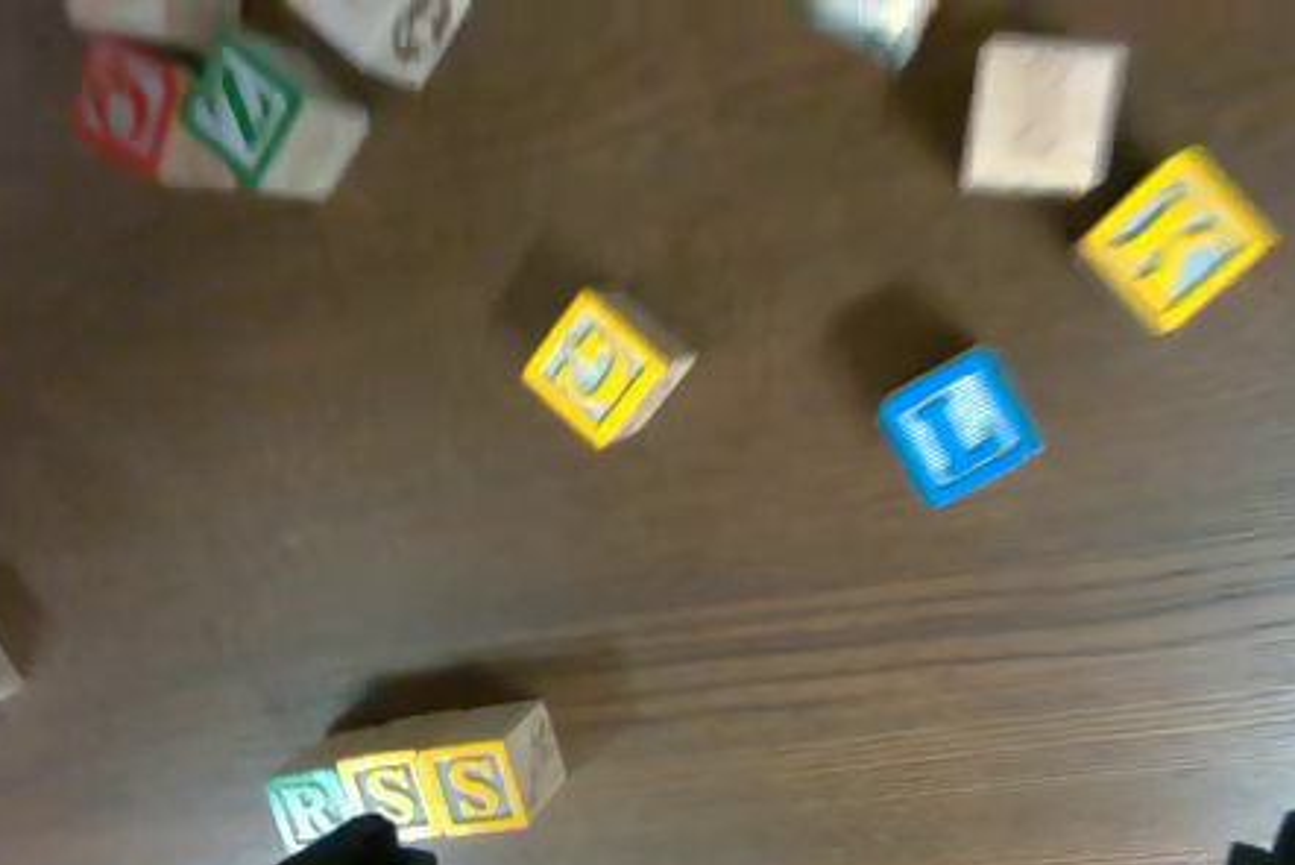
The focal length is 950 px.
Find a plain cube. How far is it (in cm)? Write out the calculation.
Location: (1050, 83)
Opposite edges: (970, 108), (1112, 125)
Size in the image = sqrt((1112 - 970)^2 + (125 - 108)^2) = 143 px
Real size: about 3.3 cm
Distance from the camera = focal length * real size / size in the image = 950 * 3.3 / 143 = 21.9 cm
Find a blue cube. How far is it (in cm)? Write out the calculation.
Location: (956, 423)
Opposite edges: (903, 459), (1016, 396)
Size in the image = sqrt((1016 - 903)^2 + (459 - 396)^2) = 129 px
Real size: about 3.2 cm
Distance from the camera = focal length * real size / size in the image = 950 * 3.2 / 129 = 23.6 cm
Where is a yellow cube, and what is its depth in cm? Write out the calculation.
Location: (1185, 236)
Opposite edges: (1132, 191), (1220, 289)
Size in the image = sqrt((1220 - 1132)^2 + (289 - 191)^2) = 132 px
Real size: about 3.1 cm
Distance from the camera = focal length * real size / size in the image = 950 * 3.1 / 132 = 22.3 cm
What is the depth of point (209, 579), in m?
0.333
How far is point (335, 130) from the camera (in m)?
0.273
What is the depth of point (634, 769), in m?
0.317
